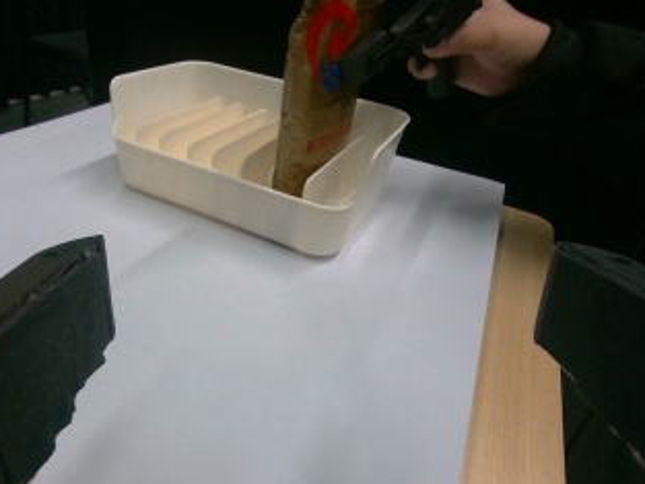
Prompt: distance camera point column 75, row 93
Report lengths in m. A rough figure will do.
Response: 2.29 m

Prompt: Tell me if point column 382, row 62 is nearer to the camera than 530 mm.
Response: yes

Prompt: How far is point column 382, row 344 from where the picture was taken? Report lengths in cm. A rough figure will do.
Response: 28 cm

